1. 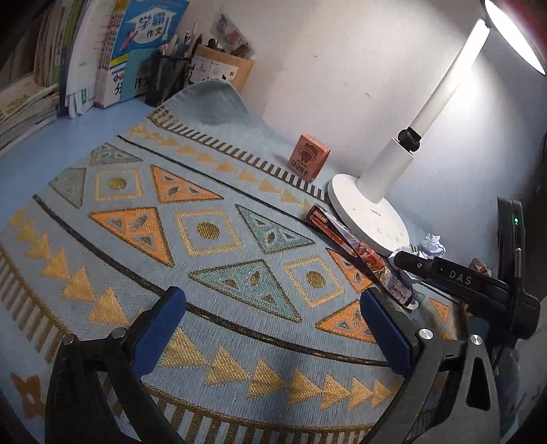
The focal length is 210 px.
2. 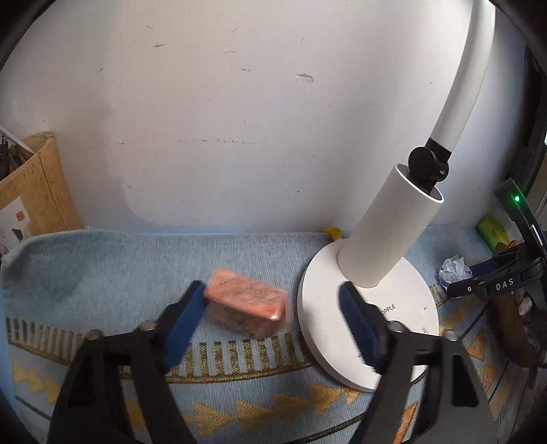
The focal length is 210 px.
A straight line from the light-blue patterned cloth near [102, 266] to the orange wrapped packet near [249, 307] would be 5.5 inches long.
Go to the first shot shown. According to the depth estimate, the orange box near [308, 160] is 10.6 inches from the camera.
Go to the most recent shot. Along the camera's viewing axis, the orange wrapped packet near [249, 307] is 3.6 inches out.
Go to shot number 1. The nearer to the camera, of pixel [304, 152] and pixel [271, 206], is pixel [271, 206].
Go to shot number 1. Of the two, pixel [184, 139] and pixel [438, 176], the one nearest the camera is pixel [184, 139].
